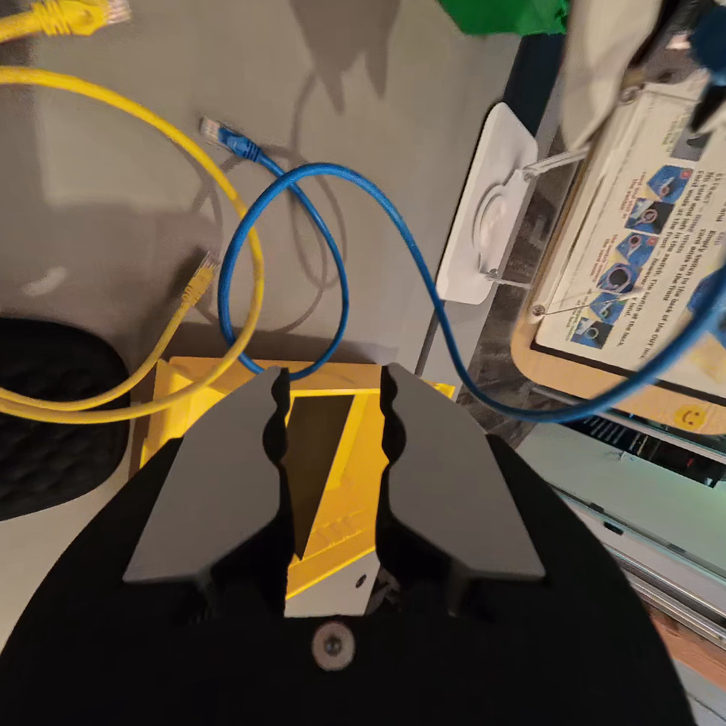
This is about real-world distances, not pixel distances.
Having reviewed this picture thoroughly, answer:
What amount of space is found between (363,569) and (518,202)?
2.404 feet

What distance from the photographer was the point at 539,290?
40.5cm

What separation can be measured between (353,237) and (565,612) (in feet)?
1.159

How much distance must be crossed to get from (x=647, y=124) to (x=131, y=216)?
17.21 inches

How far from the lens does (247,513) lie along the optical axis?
7.0 cm

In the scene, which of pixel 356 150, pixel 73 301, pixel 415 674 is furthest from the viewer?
pixel 356 150

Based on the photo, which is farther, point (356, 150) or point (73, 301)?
point (356, 150)

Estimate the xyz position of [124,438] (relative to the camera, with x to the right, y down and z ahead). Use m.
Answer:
(-0.174, 0.056, 0.251)

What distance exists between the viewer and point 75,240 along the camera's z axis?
208mm

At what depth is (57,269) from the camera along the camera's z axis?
20.6cm

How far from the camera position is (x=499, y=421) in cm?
353.1

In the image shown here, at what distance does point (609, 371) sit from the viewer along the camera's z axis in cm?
40.9

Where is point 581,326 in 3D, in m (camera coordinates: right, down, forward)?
(0.228, -0.034, 0.409)

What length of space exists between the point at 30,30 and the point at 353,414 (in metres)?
0.400

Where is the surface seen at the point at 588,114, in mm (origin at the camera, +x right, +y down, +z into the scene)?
(89, -98, 162)

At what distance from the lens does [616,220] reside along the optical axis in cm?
38.4

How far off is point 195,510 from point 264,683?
0.037 m

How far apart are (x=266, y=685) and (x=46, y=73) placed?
0.258 metres

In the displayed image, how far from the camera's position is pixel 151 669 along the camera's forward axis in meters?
0.043

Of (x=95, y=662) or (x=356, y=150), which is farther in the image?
(x=356, y=150)

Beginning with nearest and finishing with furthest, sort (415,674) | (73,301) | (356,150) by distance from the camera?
(415,674)
(73,301)
(356,150)

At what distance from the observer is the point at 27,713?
0.133 ft
